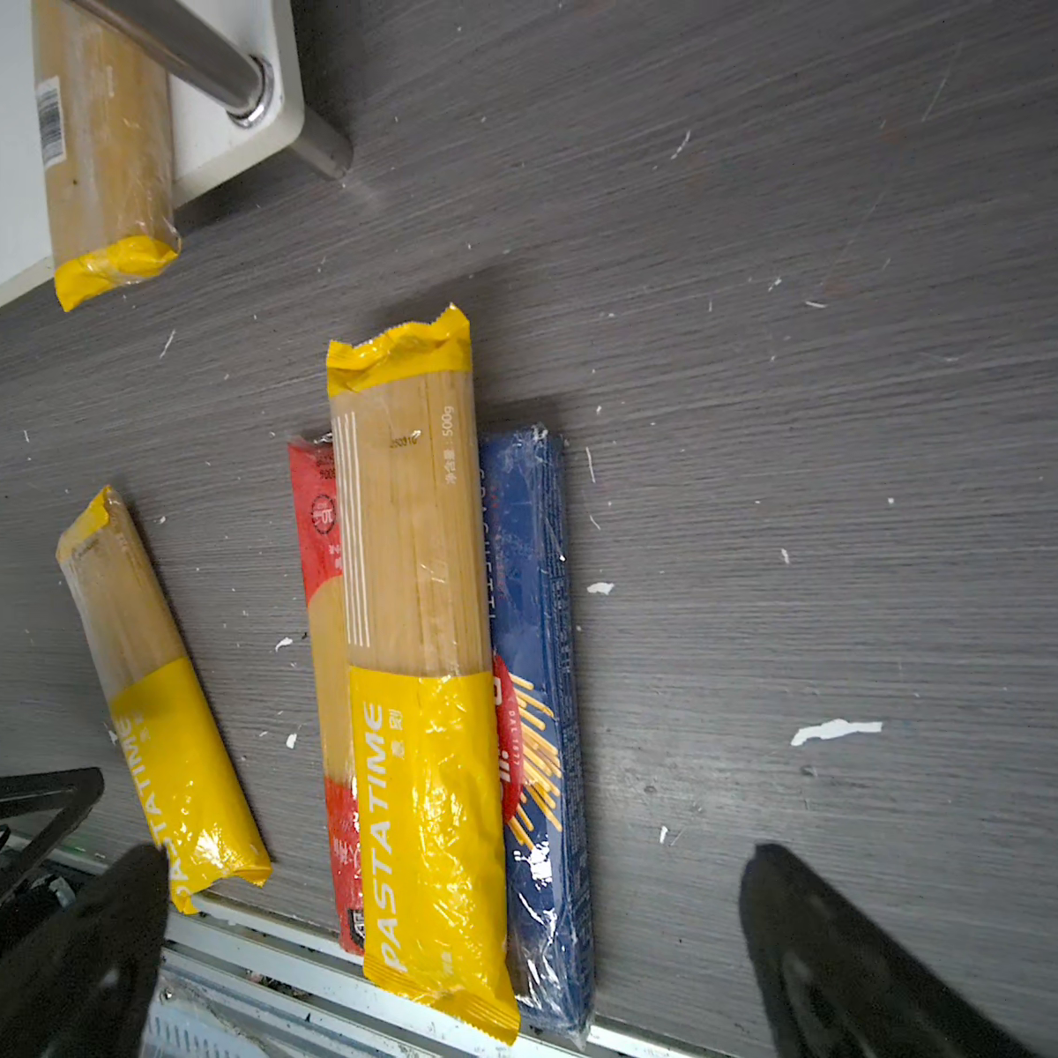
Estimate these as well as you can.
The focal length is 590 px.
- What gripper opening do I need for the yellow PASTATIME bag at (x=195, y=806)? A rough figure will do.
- 7 cm
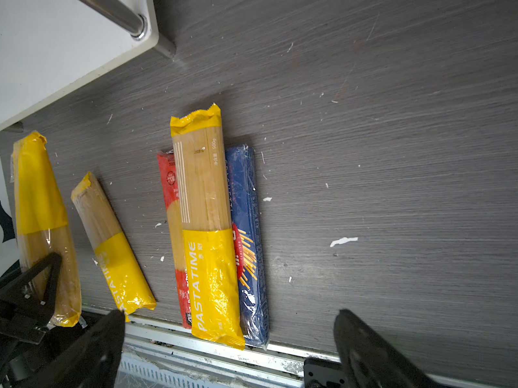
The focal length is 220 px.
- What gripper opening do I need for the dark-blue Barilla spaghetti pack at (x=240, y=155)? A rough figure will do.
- 4 cm
